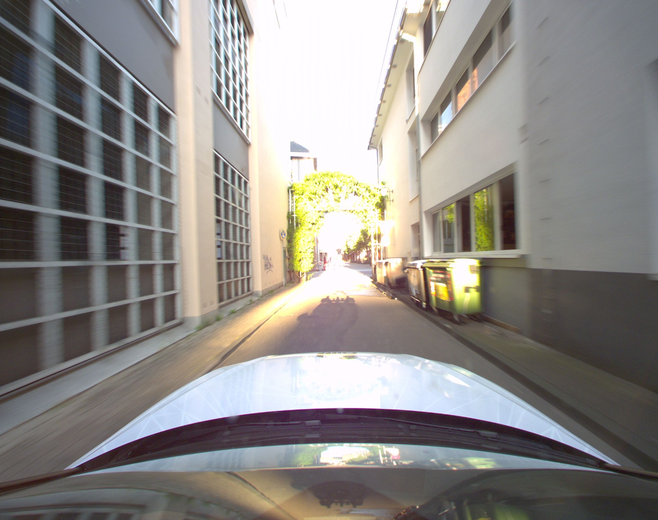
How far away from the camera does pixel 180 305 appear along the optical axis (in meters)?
5.18

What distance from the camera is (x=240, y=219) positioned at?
9.50 m

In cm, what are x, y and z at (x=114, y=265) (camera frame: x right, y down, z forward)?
(-323, 9, 362)

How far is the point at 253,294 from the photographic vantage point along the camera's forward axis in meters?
9.55

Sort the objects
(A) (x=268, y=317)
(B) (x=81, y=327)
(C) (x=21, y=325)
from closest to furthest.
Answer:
(C) (x=21, y=325) → (B) (x=81, y=327) → (A) (x=268, y=317)

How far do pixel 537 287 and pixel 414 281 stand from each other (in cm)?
318

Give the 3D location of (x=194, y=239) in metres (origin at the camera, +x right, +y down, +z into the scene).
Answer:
(-2.96, -0.41, 5.22)

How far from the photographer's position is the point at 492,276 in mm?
4944

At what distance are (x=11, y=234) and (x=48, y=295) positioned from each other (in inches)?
29.2

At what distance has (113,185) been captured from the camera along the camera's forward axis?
3.73m

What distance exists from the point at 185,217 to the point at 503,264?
6.43 meters

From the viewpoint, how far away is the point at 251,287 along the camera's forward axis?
377 inches

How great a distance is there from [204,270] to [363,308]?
174 inches

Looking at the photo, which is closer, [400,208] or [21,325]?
[21,325]

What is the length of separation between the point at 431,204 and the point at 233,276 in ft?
22.3

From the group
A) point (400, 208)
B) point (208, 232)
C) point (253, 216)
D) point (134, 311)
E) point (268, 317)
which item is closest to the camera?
point (134, 311)

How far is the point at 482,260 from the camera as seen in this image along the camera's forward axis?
505 cm

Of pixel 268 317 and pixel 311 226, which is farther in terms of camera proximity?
pixel 311 226

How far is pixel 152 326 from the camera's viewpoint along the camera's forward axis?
4.47 meters

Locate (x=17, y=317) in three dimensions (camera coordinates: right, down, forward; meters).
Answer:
(-3.32, 0.61, 2.59)

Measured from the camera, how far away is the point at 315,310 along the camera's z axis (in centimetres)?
728

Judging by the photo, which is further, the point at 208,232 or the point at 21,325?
the point at 208,232

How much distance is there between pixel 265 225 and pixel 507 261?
28.1 ft
